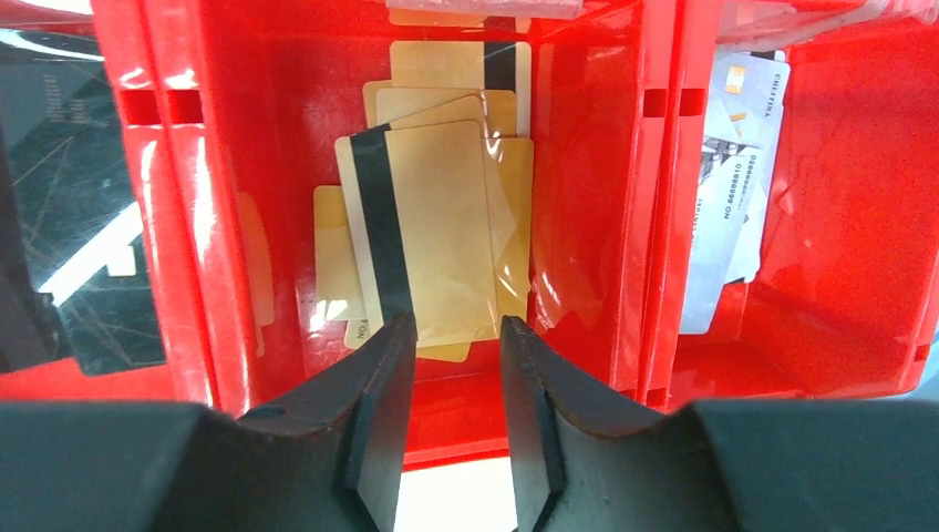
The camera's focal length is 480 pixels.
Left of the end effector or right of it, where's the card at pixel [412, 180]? Left
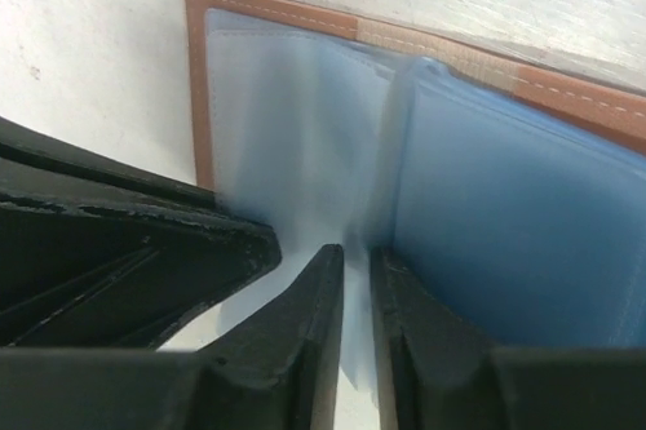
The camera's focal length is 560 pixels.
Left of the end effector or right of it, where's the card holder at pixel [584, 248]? Right
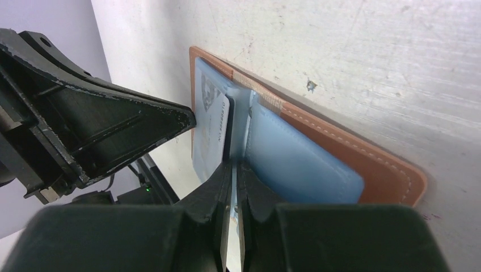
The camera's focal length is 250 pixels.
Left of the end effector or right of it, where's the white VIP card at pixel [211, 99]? Left
